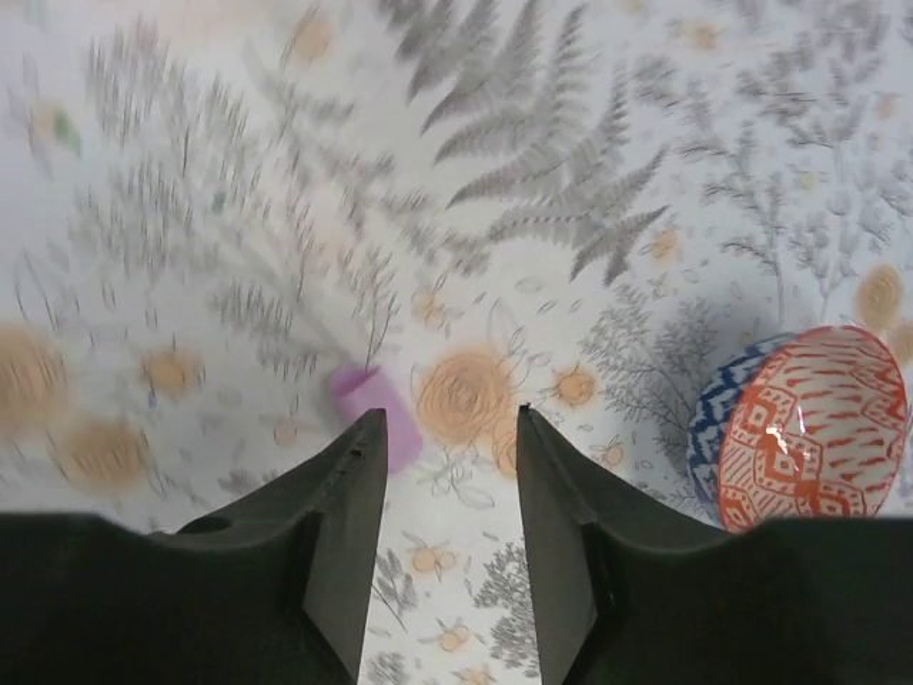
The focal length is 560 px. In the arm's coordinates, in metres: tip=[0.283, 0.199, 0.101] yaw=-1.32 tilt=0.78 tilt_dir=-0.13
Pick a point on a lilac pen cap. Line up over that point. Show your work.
Lilac pen cap: at (360, 391)
Going straight down, the gripper lands at: (384, 366)
Gap right in the picture ≈ -0.010 m
Gap up in the picture ≈ -0.010 m
Picture right, in the arm's axes = (cos(yaw), sin(yaw)) = (cos(-1.32), sin(-1.32)) = (0.248, -0.969)
Picture up, in the arm's axes = (-sin(yaw), cos(yaw)) = (0.969, 0.248)
Move = gap right × picture right + gap up × picture up = -0.010 × (0.248, -0.969) + (-0.010) × (0.969, 0.248) = (-0.012, 0.007) m
New position = tip + move = (0.283, 0.199) + (-0.012, 0.007) = (0.271, 0.206) m
Distance to move = √((-0.012)² + 0.007²) = 0.014 m
Lined up before moving (within 0.02 m)? 0.014 < 0.02, so yes
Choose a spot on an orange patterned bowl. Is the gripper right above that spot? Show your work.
Orange patterned bowl: at (813, 443)
Going straight down, the gripper lands at: (384, 366)
Gap right in the picture ≈ 0.220 m
Gap up in the picture ≈ -0.051 m
Picture right, in the arm's axes = (cos(yaw), sin(yaw)) = (cos(-1.32), sin(-1.32)) = (0.248, -0.969)
Picture up, in the arm's axes = (-sin(yaw), cos(yaw)) = (0.969, 0.248)
Move = gap right × picture right + gap up × picture up = 0.220 × (0.248, -0.969) + (-0.051) × (0.969, 0.248) = (0.005, -0.226) m
New position = tip + move = (0.283, 0.199) + (0.005, -0.226) = (0.288, -0.027) m
Distance to move = √(0.005² + (-0.226)²) = 0.226 m
Lined up (within 0.02 m)? 0.226 ≥ 0.02, so no
